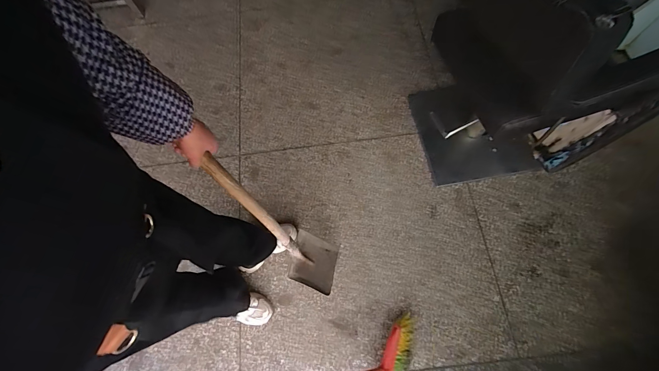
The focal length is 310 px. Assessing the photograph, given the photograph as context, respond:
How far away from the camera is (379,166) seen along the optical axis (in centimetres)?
129.2

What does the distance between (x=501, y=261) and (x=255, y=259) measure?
2.978 ft

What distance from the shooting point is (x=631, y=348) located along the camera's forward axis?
104.4cm

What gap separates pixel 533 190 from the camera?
1.241 m

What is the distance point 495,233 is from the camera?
118.0 cm

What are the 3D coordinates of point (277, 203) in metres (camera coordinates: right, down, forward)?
(-0.212, 0.074, 1.252)

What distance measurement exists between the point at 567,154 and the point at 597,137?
3.96 inches

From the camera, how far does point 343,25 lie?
156.9 centimetres

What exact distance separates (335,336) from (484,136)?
3.226 feet

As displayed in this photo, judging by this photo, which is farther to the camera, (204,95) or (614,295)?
(204,95)

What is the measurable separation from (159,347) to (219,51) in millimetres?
1360

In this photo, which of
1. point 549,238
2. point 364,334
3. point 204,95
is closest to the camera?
point 364,334

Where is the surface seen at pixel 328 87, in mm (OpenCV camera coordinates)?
(-5, -459, 1439)

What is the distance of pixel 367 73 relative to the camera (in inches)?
57.55

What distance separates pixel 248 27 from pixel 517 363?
187.7 centimetres

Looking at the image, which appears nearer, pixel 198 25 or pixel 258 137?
pixel 258 137

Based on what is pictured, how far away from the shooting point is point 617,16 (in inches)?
16.75

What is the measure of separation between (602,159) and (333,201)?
1.163 m

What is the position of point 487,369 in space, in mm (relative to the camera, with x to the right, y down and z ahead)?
(526, 615, 1022)

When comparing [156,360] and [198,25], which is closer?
[156,360]

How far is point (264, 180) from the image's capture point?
4.264ft

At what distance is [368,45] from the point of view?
1.525 m

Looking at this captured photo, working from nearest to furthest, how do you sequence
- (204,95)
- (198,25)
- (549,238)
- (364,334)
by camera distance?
(364,334) → (549,238) → (204,95) → (198,25)
